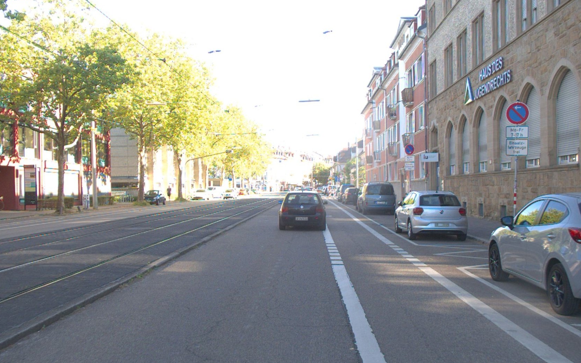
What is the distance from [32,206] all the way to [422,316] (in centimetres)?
4127

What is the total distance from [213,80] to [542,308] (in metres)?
64.6

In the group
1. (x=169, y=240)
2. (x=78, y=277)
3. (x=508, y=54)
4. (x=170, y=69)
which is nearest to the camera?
(x=78, y=277)

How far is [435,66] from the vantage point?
3420 centimetres

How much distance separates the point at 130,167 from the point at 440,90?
46.3 meters

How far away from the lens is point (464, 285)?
9000mm

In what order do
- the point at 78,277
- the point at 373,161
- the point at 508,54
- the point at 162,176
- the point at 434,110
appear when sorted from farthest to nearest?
1. the point at 162,176
2. the point at 373,161
3. the point at 434,110
4. the point at 508,54
5. the point at 78,277

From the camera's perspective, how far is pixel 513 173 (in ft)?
69.3

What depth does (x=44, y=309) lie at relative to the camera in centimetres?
666

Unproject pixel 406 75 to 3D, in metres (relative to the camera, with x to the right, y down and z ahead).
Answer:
(8.81, -7.72, 42.92)

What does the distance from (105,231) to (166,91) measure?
32.1 m

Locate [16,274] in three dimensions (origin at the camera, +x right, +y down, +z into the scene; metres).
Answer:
(-4.48, 1.46, 9.14)

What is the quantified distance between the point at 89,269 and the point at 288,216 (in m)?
10.3

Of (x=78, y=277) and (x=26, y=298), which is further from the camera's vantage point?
(x=78, y=277)

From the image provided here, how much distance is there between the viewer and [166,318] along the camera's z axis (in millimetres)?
6610

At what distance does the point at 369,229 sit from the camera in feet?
67.9

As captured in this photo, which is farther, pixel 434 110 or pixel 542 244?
pixel 434 110

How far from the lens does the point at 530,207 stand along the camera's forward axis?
867cm

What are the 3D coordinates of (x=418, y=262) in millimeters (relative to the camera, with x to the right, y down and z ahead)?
(2677, 1610, 11778)

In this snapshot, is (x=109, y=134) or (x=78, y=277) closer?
(x=78, y=277)

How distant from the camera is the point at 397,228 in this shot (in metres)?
19.8

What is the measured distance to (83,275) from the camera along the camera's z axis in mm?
9044

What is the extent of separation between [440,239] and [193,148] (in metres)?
56.6
